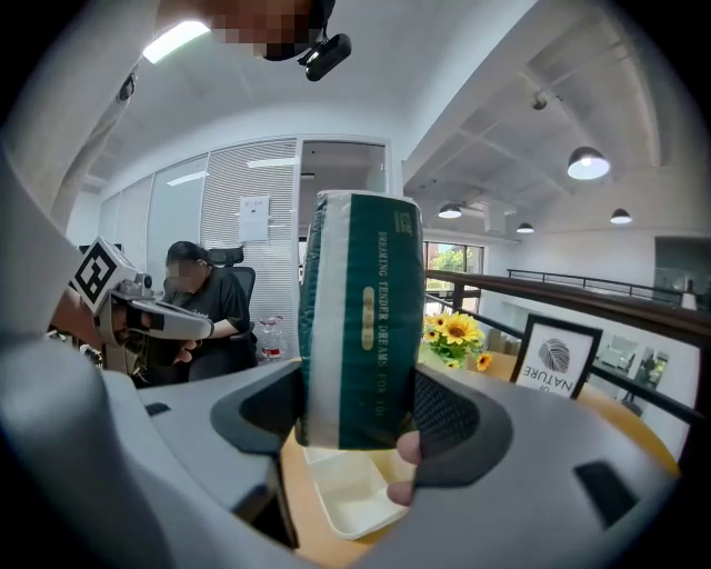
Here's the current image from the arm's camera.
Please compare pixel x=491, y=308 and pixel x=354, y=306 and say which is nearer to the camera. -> pixel x=354, y=306
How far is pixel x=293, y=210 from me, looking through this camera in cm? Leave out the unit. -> 141
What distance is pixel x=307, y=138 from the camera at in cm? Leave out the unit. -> 137
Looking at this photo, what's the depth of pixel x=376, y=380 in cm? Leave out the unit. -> 8
